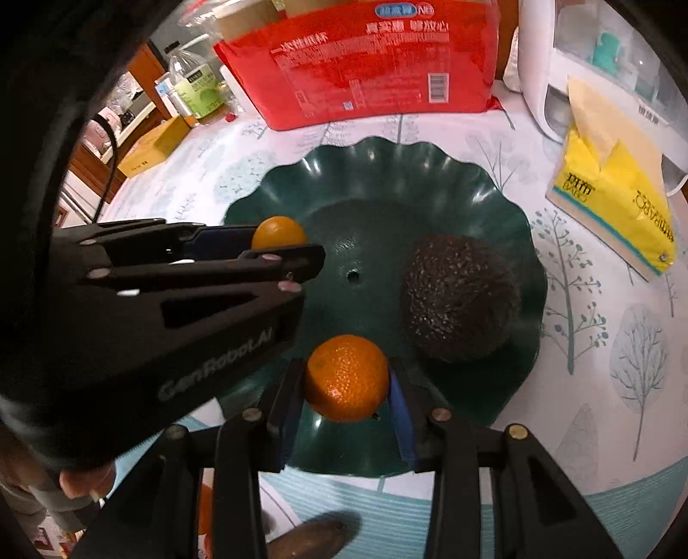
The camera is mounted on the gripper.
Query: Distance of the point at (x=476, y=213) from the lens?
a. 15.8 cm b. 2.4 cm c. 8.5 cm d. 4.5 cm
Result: a.
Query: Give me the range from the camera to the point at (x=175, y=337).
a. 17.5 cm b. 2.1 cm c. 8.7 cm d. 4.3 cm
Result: d.
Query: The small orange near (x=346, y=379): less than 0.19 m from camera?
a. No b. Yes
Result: b.
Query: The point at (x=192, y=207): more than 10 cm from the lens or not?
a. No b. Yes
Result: b.
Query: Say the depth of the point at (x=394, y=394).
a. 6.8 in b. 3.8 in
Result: b.
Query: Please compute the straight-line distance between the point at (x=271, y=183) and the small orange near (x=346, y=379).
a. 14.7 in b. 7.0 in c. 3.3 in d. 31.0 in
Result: b.
